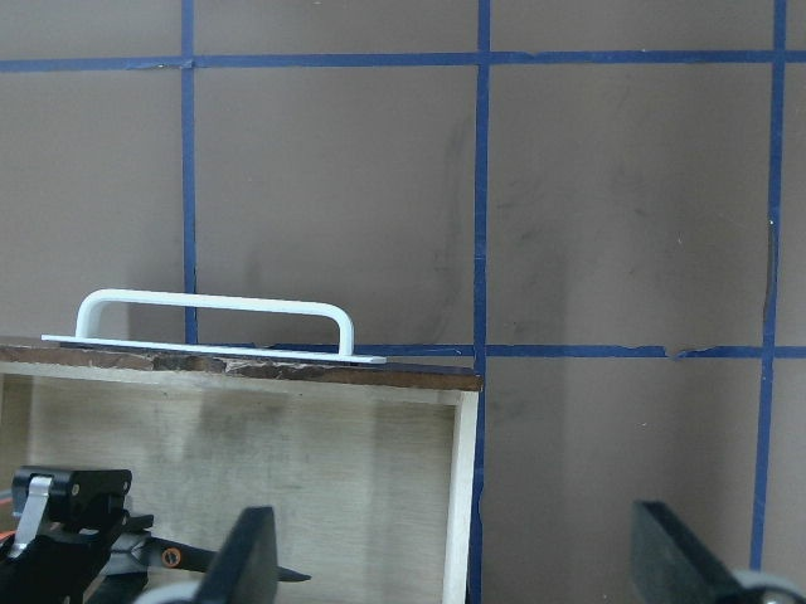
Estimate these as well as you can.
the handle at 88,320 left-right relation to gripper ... left
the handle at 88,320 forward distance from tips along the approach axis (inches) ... 8
